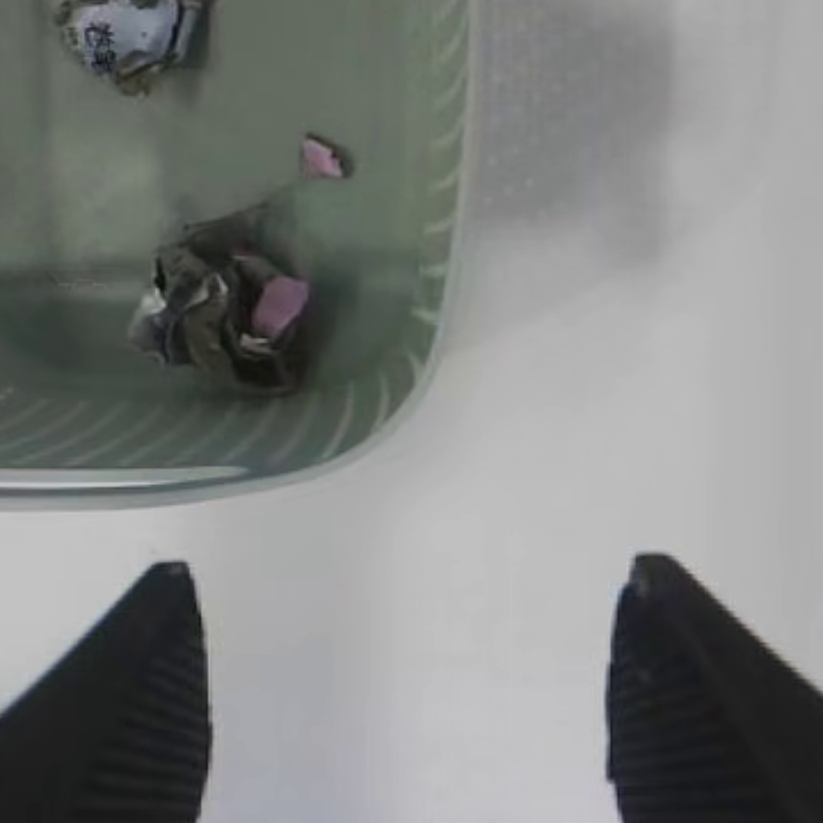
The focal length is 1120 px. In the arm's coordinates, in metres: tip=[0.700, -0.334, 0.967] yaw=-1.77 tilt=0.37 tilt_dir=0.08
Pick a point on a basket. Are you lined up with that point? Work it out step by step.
Basket: pixel (440, 122)
Going straight down, the gripper lands at: (457, 406)
Offset right in the image ≈ -0.004 m
Offset up in the image ≈ 0.073 m
Image right, in the arm's axes = (cos(yaw), sin(yaw)) = (cos(-1.77), sin(-1.77)) = (-0.198, -0.980)
Image up, in the arm's axes = (-sin(yaw), cos(yaw)) = (0.980, -0.198)
Move = offset right × image right + offset up × image up = -0.004 × (-0.198, -0.980) + 0.073 × (0.980, -0.198) = (0.072, -0.011) m
New position = tip + move = (0.700, -0.334) + (0.072, -0.011) = (0.772, -0.345) m
Length of the move = √(0.072² + (-0.011)²) = 0.073 m
Lined up (within 0.02 m)? 0.073 ≥ 0.02, so no
